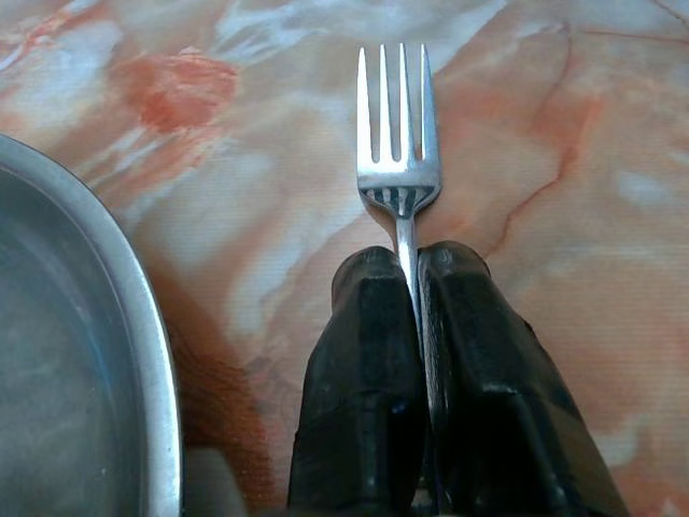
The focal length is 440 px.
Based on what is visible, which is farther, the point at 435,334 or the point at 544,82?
the point at 544,82

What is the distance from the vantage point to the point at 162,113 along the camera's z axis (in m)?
0.15

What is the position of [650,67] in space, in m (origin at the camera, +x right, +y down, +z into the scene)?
(0.099, -0.061, 0.138)

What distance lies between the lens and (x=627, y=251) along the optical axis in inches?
4.18

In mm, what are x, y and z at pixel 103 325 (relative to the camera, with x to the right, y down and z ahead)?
(-51, 15, 91)

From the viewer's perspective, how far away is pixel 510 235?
111mm

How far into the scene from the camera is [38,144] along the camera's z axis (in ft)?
0.47

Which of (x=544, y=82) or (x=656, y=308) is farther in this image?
(x=544, y=82)

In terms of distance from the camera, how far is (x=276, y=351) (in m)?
0.10

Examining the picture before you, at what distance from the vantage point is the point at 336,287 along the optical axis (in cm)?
10.4

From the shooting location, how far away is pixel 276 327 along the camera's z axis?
4.09 inches

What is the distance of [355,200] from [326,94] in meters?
0.05

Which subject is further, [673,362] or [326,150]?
[326,150]

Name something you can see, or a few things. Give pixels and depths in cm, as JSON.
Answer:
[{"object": "silver fork", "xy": [399, 175], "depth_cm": 12.4}]

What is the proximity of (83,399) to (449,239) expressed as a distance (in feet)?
0.31

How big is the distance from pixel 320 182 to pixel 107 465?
0.09 m

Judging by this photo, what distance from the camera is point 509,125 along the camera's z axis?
0.13 m

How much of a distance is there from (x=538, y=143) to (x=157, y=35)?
150 millimetres
